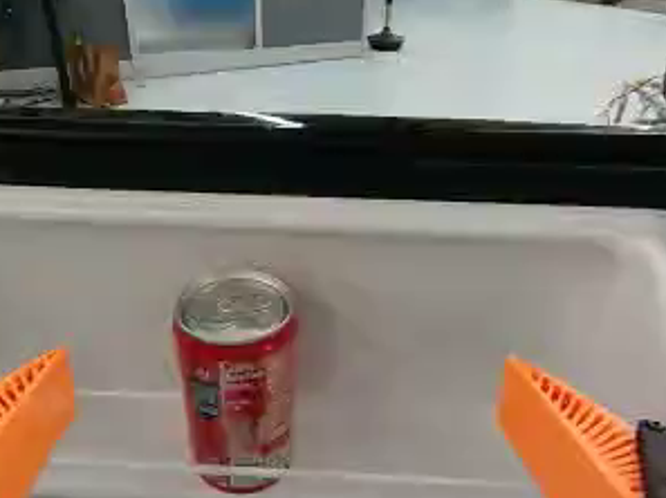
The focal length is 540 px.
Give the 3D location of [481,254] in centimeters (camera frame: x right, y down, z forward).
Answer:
(6.9, 0.3, 25.9)

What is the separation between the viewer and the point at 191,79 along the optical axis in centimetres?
345.4

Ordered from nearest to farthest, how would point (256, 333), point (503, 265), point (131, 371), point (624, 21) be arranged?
1. point (256, 333)
2. point (503, 265)
3. point (131, 371)
4. point (624, 21)

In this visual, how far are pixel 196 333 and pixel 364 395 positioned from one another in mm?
120

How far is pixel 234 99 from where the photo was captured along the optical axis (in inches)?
122.02

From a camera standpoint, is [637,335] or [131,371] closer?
[637,335]

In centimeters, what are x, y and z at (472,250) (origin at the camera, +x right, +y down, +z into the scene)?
(6.5, 0.0, 25.7)

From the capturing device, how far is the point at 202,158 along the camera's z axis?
0.24 m

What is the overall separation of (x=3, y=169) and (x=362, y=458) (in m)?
0.25

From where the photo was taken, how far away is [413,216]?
244 millimetres

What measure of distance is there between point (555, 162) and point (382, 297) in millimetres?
100

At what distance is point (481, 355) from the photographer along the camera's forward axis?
0.29m

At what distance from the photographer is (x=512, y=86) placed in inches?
139.08

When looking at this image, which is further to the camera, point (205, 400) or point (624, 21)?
point (624, 21)

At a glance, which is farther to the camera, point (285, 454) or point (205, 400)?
point (285, 454)

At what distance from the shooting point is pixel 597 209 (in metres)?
0.25

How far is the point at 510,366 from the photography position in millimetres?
185

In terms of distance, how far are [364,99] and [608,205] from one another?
305.7 cm

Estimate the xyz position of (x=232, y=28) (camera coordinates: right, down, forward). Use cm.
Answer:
(-68.1, -148.2, 353.7)

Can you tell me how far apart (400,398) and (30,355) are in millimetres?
212

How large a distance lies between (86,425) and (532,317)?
0.817 ft

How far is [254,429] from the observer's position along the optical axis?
0.25 metres

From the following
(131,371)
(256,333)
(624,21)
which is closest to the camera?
(256,333)
